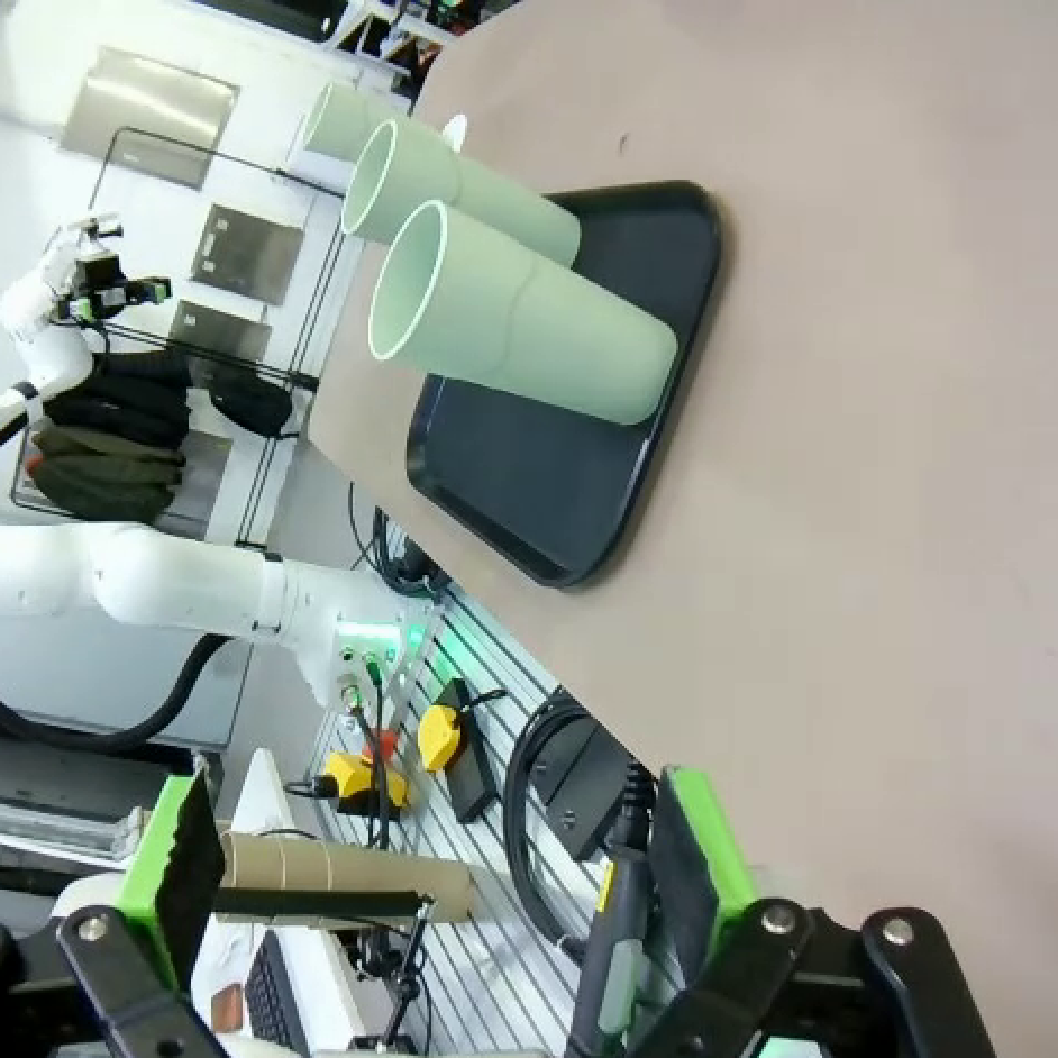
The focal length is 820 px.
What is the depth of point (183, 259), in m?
3.990
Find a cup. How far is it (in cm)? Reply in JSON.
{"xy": [479, 308], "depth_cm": 37.5}
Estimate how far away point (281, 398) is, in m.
4.250
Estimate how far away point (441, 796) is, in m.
0.870
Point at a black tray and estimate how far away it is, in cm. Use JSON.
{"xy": [537, 477], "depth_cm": 55.0}
